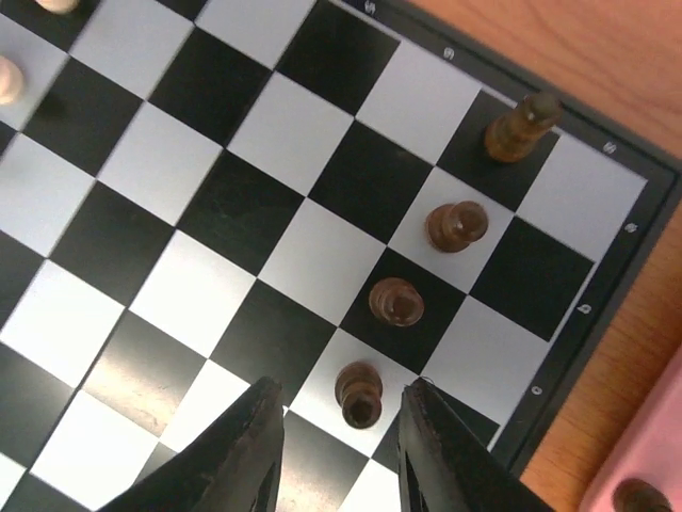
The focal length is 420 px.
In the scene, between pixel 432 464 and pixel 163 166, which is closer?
pixel 432 464

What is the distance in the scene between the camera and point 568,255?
139 millimetres

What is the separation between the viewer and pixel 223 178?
0.461 feet

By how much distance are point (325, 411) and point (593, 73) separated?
0.159 meters

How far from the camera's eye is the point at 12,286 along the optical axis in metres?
0.140

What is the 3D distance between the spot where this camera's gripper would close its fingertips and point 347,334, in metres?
0.044

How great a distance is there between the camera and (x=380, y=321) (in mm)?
139

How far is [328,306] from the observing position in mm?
139

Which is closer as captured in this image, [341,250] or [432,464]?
[432,464]

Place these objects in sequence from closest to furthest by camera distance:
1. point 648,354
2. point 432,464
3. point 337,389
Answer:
point 432,464
point 337,389
point 648,354

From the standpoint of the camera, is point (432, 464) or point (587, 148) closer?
point (432, 464)

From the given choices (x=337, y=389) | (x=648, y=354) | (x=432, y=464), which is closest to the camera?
(x=432, y=464)

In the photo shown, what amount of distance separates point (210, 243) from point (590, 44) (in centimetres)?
16.0

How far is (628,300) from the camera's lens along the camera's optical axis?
15.5cm

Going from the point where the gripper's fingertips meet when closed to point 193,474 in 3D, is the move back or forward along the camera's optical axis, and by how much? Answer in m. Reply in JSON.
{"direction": "back", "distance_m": 0.041}

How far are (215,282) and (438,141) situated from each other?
0.089 m

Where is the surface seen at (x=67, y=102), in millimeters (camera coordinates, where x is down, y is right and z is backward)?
(-52, -94, -142)

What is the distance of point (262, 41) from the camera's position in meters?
0.143

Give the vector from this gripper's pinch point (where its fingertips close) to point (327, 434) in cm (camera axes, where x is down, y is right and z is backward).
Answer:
(2.5, -0.6, -4.2)

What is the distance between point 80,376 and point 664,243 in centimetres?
21.5

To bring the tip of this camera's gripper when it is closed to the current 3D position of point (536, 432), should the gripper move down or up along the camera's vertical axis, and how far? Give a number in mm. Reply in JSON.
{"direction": "down", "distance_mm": 25}

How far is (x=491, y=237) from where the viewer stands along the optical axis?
0.140 metres

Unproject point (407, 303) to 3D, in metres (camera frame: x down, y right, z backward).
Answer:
(0.013, 0.018, -0.113)

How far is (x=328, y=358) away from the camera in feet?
0.454

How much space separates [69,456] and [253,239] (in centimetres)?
9.5

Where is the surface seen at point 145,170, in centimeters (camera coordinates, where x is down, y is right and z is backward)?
(-2.9, -6.7, -14.1)

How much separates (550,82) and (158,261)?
0.483 feet
